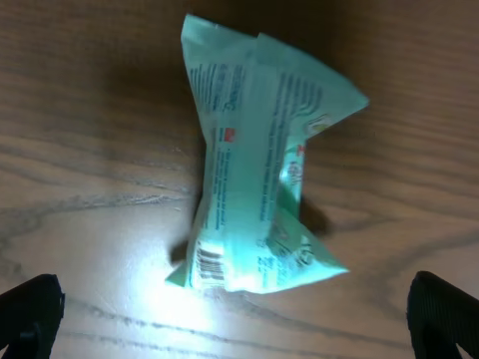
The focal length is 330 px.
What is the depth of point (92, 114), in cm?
15.2
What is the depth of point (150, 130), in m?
0.16
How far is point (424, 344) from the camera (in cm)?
8.3
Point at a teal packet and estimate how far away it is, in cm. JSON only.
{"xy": [270, 96], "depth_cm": 11.8}
